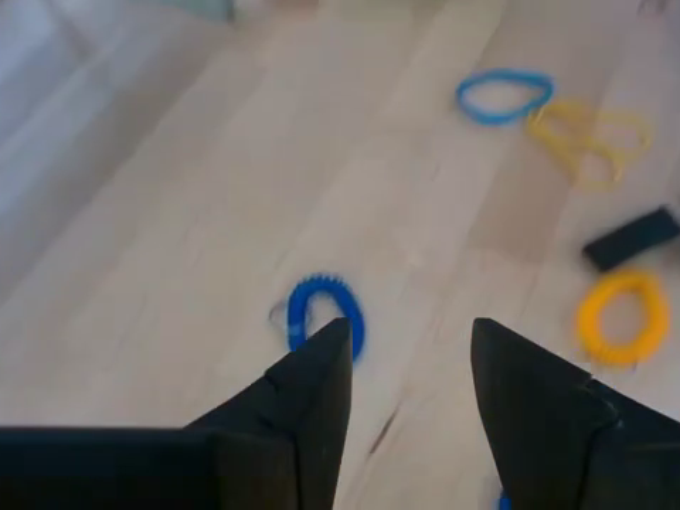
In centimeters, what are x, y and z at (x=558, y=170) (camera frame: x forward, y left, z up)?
(29.2, -14.3, 5.5)

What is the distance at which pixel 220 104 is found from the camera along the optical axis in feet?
1.12

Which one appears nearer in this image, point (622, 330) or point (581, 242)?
point (622, 330)

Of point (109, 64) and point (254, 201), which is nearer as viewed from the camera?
point (254, 201)

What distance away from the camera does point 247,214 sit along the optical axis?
299mm

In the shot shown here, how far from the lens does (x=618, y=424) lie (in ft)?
0.19

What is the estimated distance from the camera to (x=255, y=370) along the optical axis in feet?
0.84

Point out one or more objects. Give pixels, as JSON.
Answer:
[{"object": "blue ring", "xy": [323, 308]}, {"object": "yellow ring", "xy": [619, 315]}]

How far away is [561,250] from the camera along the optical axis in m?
0.27

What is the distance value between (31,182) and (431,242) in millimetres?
275

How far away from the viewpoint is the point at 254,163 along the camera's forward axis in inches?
12.45

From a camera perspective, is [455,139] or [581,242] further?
[455,139]

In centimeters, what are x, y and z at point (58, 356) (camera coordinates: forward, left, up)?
(27.0, 16.0, -5.8)

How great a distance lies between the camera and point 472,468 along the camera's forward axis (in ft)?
0.73

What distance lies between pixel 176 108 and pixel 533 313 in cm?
28.4

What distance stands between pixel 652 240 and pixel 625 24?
0.650 feet

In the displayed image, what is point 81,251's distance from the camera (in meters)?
0.30

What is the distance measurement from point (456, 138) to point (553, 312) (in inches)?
5.23
